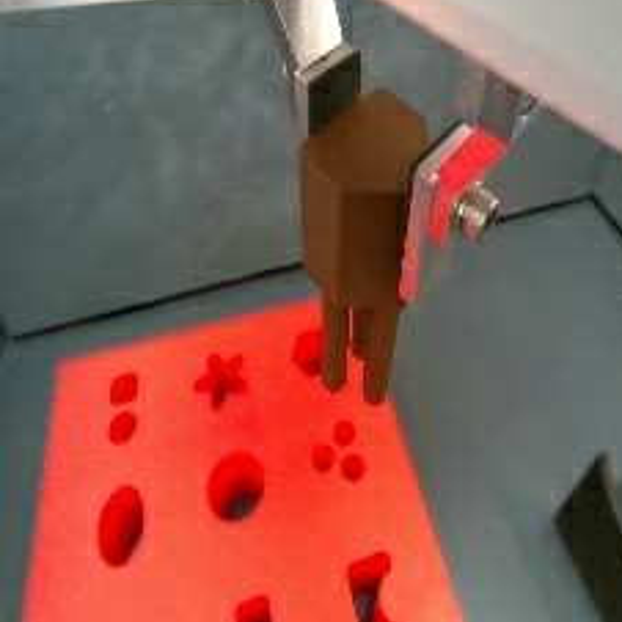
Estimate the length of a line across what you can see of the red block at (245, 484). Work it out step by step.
True size ≈ 23.4 cm
Opposite edges: (45, 484), (416, 484)
Apparent size = 416 - 45 = 371 px
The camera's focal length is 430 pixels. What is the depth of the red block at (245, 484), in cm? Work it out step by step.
Distance from the camera = focal length * true size / apparent size = 430 * 23.4 / 371 = 27.1 cm
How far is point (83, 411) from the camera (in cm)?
29.5
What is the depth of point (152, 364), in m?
0.317
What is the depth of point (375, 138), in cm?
13.5
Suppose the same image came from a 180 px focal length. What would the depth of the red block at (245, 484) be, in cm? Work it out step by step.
Distance from the camera = focal length * true size / apparent size = 180 * 23.4 / 371 = 11.4 cm
